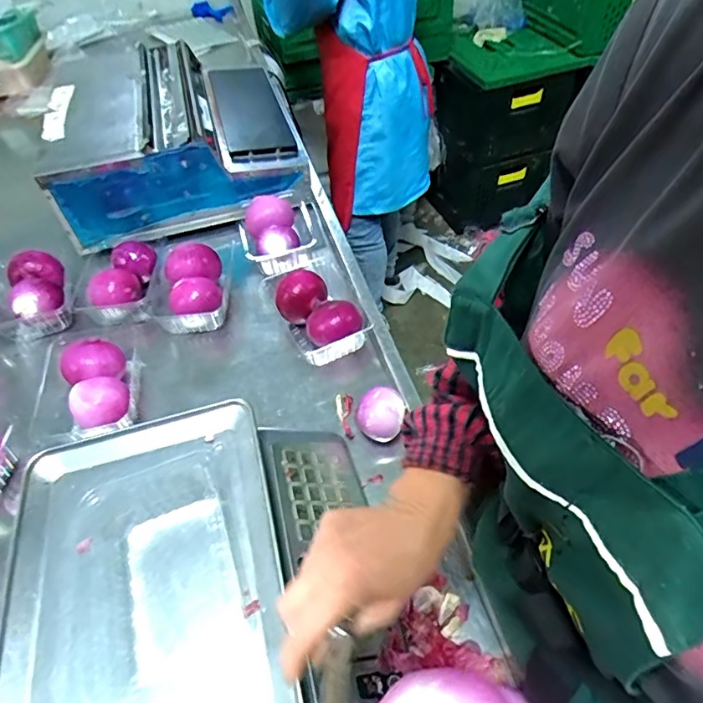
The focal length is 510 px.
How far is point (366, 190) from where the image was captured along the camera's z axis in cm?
137.0

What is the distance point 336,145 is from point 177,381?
90.2 cm

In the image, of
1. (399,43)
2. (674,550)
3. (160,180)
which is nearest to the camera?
(674,550)

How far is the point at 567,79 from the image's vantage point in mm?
1852

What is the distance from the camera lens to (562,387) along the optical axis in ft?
0.794

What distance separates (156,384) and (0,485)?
0.221m

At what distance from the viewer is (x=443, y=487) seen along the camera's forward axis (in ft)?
1.190

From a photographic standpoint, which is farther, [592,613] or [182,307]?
[182,307]

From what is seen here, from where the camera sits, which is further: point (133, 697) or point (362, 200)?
point (362, 200)

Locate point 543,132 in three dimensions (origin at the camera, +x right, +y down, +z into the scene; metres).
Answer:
(0.719, -0.820, 1.915)

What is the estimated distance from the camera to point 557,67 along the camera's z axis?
1.857 m

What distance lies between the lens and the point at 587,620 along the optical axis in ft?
0.913

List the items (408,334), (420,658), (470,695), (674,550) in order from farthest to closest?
(408,334) → (420,658) → (470,695) → (674,550)

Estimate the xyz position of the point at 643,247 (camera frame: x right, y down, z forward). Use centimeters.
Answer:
(12.0, -4.3, 21.0)

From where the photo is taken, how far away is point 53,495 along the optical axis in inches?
20.21

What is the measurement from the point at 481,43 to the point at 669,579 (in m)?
2.348

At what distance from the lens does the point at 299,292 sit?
0.733m

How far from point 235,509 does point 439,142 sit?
6.443 ft

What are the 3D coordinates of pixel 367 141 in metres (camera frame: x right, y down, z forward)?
(0.042, -0.543, 1.319)

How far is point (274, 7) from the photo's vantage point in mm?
1348

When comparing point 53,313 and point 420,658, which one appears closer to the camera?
point 420,658

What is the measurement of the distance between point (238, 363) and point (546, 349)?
1.816 feet

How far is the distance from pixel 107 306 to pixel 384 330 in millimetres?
419
